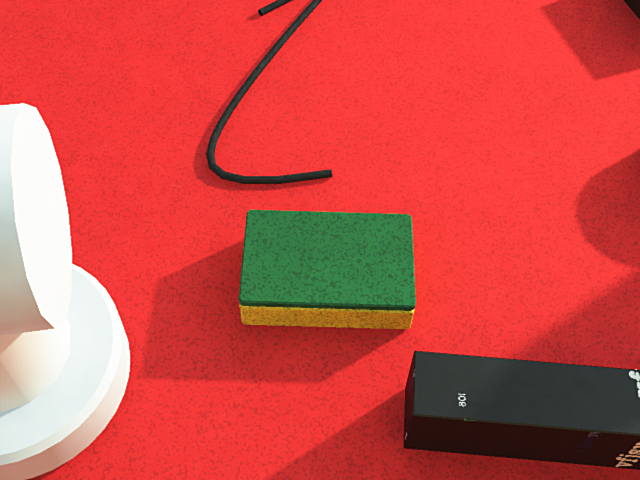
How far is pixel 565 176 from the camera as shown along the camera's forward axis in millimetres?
580

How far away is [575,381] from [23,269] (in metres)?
0.286

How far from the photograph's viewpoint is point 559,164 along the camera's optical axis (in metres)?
0.586

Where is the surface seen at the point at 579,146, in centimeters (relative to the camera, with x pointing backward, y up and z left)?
(-59.6, 6.8, -19.0)

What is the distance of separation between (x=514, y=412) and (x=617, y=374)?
0.063 m

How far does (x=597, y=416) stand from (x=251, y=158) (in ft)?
0.962

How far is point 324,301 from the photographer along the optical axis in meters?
0.484

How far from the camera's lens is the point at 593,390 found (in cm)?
43.3

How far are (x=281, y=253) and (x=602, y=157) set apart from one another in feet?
0.833

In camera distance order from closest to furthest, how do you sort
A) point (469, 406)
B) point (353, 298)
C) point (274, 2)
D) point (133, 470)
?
point (469, 406) → point (133, 470) → point (353, 298) → point (274, 2)

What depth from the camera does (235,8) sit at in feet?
2.217

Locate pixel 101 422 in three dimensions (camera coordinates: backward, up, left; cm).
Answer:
(-45.8, -10.3, 12.3)

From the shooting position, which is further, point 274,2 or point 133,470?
point 274,2

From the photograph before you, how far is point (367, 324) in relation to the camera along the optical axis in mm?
503

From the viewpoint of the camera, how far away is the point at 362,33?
2.168 feet

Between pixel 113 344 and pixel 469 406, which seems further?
pixel 113 344

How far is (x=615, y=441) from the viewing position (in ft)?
1.407

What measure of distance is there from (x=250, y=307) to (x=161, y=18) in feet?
0.977

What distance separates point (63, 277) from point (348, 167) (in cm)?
25.0

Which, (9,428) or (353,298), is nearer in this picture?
(9,428)

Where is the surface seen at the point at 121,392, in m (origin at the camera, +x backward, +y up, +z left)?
(-0.473, -0.089, 0.115)

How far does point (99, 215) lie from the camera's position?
21.84 inches

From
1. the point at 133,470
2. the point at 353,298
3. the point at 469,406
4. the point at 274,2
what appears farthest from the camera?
the point at 274,2
